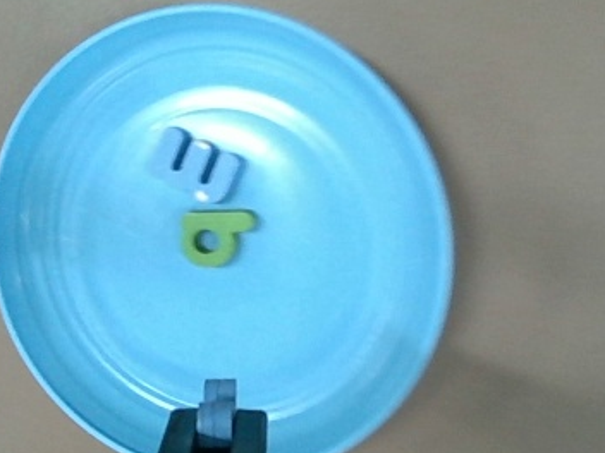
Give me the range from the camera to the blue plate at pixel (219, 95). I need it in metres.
About 0.277 metres.

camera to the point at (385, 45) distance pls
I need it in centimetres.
Depth: 27.1 centimetres.

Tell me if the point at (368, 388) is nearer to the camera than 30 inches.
yes

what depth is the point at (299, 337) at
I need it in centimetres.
Depth: 28.7 centimetres.

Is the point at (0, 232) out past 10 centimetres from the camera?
yes

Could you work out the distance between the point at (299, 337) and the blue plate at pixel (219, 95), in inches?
My estimate is 4.3 inches.

